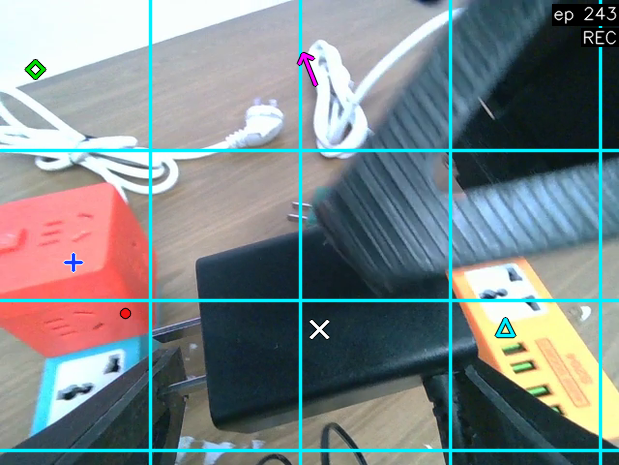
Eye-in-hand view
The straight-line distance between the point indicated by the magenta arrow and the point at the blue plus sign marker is 39.9 cm.
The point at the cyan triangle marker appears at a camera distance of 19.8 cm.
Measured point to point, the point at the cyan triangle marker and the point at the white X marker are 16.8 cm apart.
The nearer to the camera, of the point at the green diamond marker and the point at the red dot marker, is the point at the red dot marker.
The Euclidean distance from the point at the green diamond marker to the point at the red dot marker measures 44.9 cm.
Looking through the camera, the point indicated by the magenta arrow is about 47.0 cm away.
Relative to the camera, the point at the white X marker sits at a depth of 6.8 cm.
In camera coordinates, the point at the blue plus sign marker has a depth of 16.2 cm.
